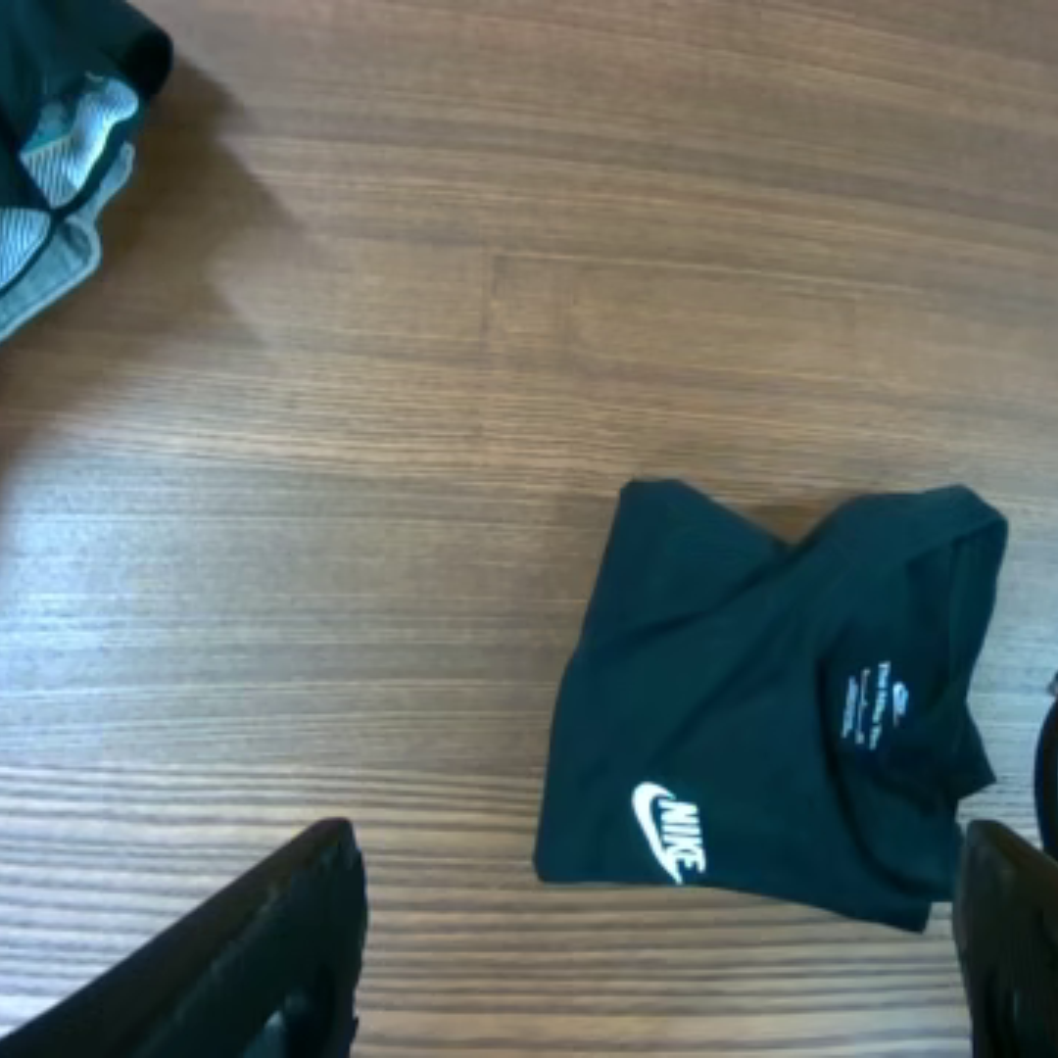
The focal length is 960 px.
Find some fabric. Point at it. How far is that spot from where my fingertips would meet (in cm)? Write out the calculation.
Where the fingertips would meet: pixel (659, 870), depth ≈ 9.5 cm
Fabric: pixel (768, 762), depth ≈ 37.6 cm
Ahead = object depth - fingertip depth = 37.6 - 9.5 = 28.1 cm
Right of the fingertips ≈ 4.0 cm
Down from the fingertips ≈ 5.7 cm
Straight-line distance = sqrt(ahead^2 + right^2 + down^2) = sqrt(28.1^2 + 4.0^2 + 5.7^2) = 28.9 cm
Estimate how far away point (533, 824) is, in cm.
39.2
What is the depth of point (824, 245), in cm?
45.0
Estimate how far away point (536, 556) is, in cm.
40.4
